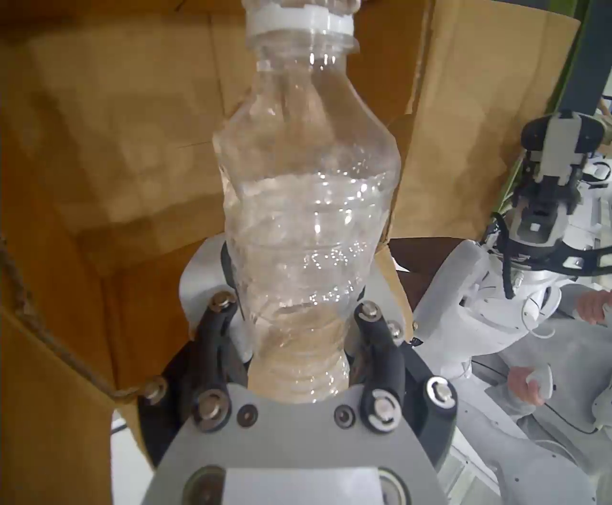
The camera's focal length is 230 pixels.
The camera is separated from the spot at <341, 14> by 6cm.
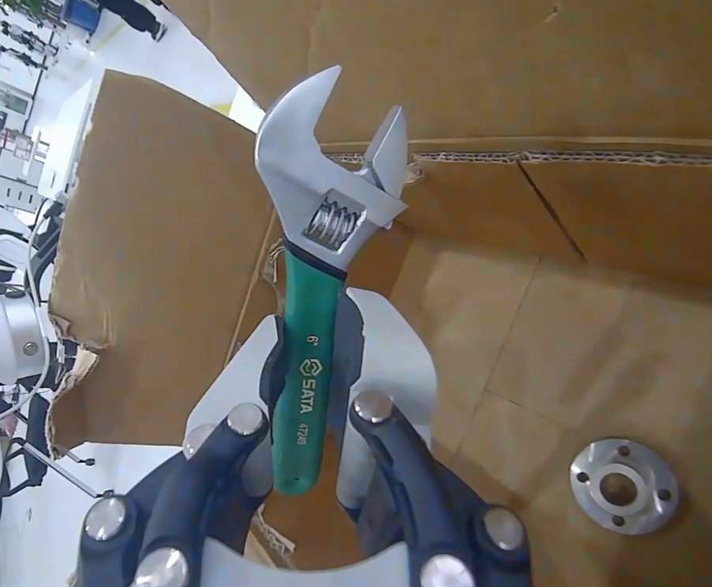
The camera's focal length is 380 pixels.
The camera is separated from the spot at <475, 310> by 33cm.
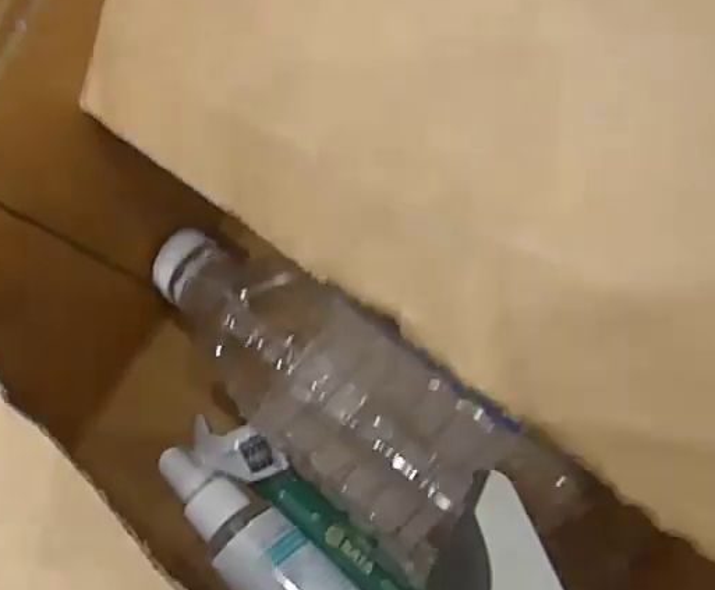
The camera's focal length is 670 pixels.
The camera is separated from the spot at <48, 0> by 19cm.
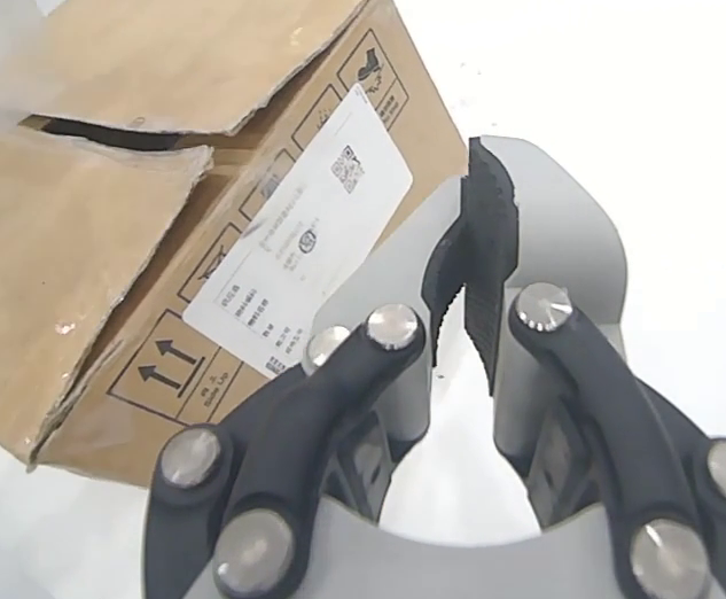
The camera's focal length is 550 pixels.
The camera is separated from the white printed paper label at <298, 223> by 25cm.
